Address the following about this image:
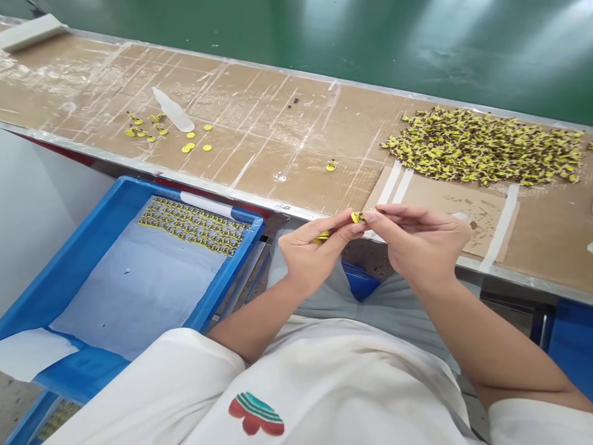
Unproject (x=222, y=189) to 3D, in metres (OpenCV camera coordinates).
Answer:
(-0.147, -0.085, 0.371)

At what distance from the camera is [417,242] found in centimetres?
19.2

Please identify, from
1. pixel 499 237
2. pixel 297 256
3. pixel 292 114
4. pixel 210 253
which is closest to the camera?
pixel 297 256

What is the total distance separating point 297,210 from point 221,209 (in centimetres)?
22.4

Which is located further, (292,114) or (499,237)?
(292,114)

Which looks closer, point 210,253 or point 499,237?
point 499,237

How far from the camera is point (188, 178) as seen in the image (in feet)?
1.24

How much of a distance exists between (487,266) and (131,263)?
2.766ft

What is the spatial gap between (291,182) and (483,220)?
351 millimetres

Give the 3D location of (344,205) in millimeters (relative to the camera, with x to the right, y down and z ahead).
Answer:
(87, -42, 360)

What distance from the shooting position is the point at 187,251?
56.4 centimetres

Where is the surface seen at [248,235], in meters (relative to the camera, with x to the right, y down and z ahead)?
(-0.116, 0.041, 0.457)

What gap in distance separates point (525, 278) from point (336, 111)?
0.53 m

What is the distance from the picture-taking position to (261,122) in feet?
1.36

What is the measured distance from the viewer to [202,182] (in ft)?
1.23

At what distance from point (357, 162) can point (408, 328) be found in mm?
439

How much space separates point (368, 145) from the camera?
39.7 cm

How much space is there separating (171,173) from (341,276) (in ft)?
1.61

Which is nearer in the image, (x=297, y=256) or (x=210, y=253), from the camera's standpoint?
(x=297, y=256)

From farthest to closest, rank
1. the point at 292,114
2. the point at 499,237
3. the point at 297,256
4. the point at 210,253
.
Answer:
the point at 210,253 > the point at 292,114 > the point at 499,237 > the point at 297,256

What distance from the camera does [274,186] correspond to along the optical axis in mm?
372

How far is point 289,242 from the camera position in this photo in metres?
0.22

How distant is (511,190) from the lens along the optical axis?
37.6 centimetres
